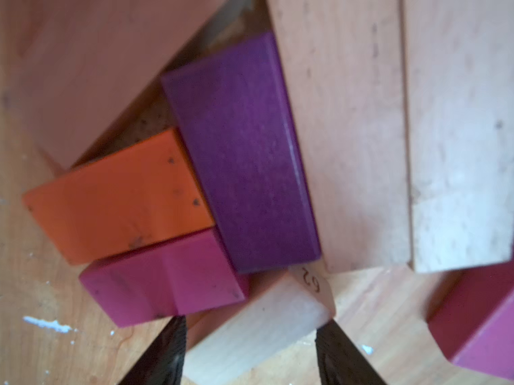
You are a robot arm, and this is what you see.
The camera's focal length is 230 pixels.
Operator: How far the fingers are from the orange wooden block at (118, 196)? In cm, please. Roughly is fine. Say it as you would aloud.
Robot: Seven centimetres.
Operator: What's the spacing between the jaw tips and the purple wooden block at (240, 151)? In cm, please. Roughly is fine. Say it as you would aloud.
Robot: Seven centimetres.
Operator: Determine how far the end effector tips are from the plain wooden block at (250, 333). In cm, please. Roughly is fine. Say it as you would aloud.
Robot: One centimetre.
